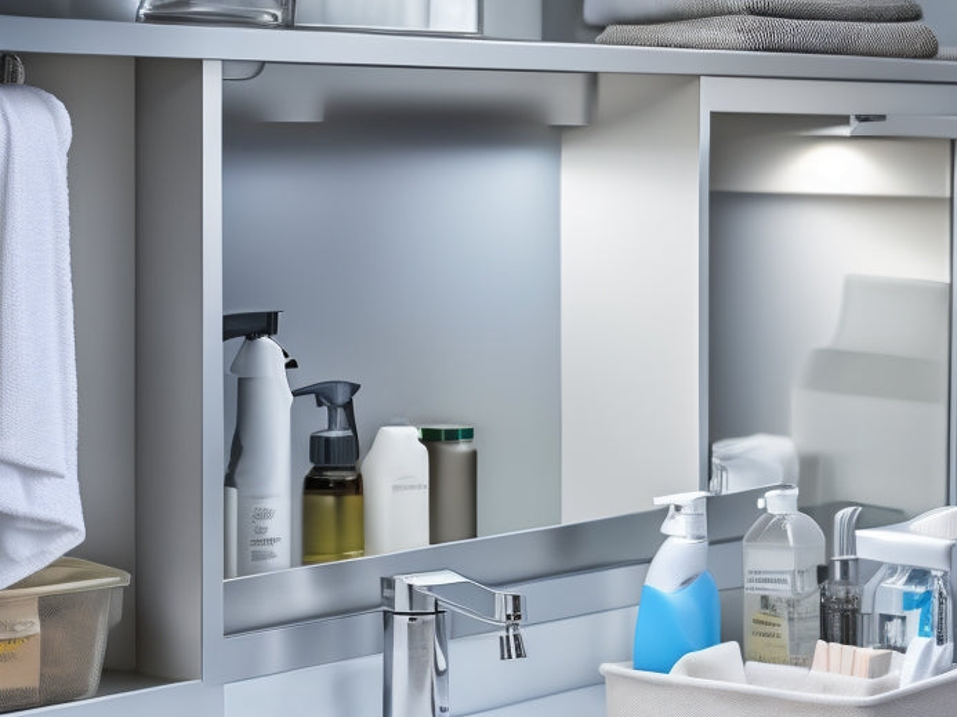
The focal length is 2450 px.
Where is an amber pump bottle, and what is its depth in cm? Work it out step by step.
Pixel: (333, 480)
Edge pixels: (330, 560), (334, 380)
Size in the image = √((334 − 330)² + (560 − 380)²) = 180 px
Real size ≈ 17.7 cm
Depth = focal length × real size / size in the image = 2450 × 17.7 / 180 = 240.9 cm
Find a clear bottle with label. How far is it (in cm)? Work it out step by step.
Pixel: (782, 582)
Edge pixels: (780, 662), (785, 486)
Size in the image = √((785 − 780)² + (662 − 486)²) = 176 px
Real size ≈ 18.0 cm
Depth = focal length × real size / size in the image = 2450 × 18.0 / 176 = 250.6 cm
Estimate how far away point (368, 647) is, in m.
2.407
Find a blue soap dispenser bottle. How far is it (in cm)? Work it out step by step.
Pixel: (678, 590)
Edge pixels: (666, 673), (692, 492)
Size in the image = √((692 − 666)² + (673 − 492)²) = 183 px
Real size ≈ 18.3 cm
Depth = focal length × real size / size in the image = 2450 × 18.3 / 183 = 245.0 cm
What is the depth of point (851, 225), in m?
2.722
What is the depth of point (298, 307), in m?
2.436
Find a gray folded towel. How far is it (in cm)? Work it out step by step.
Pixel: (779, 35)
Edge pixels: (602, 32), (936, 40)
Size in the image = √((936 − 602)² + (40 − 32)²) = 334 px
Real size ≈ 35.3 cm
Depth = focal length × real size / size in the image = 2450 × 35.3 / 334 = 258.9 cm
